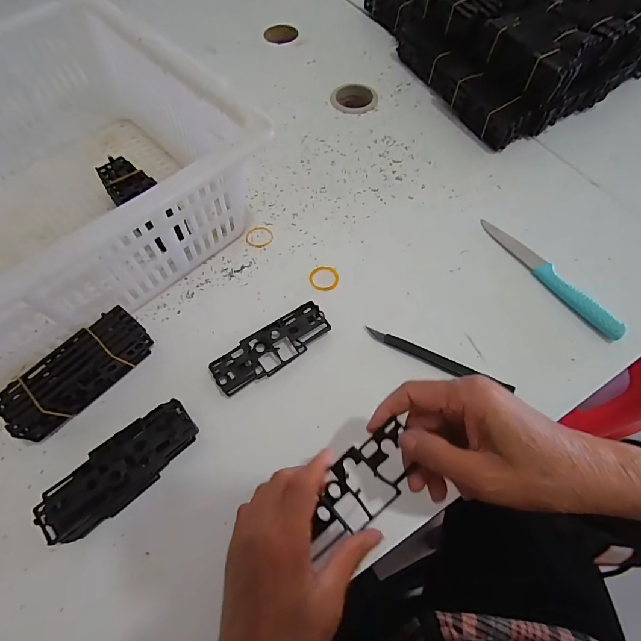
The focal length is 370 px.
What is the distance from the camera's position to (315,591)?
0.712ft

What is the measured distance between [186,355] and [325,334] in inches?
5.62

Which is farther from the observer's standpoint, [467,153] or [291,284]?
[467,153]

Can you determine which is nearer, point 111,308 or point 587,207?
point 111,308

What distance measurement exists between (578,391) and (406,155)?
0.350m

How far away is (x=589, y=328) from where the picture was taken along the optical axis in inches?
15.10

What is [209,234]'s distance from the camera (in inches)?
15.51

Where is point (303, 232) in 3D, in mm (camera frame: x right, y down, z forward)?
(-21, -106, 448)

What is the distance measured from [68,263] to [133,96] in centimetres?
36.7

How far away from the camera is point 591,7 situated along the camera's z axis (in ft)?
1.609

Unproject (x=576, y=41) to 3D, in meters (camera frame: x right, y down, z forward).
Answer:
(0.309, -0.337, 0.450)

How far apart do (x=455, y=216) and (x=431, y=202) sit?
35 millimetres

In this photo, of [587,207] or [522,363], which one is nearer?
[522,363]

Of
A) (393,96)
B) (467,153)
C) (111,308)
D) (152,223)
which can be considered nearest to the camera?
(152,223)

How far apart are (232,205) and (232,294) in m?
0.095

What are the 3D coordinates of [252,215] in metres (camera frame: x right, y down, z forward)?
(-0.085, -0.131, 0.464)

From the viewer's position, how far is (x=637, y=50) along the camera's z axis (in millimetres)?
491

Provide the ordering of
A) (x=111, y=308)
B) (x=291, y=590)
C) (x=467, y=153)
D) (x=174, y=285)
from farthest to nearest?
(x=467, y=153) > (x=174, y=285) > (x=111, y=308) > (x=291, y=590)

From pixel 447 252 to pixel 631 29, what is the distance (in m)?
0.379

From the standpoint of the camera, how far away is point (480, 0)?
0.500 m

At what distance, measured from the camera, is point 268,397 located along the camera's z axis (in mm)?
358

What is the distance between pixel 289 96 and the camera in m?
0.568

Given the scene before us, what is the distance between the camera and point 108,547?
304mm
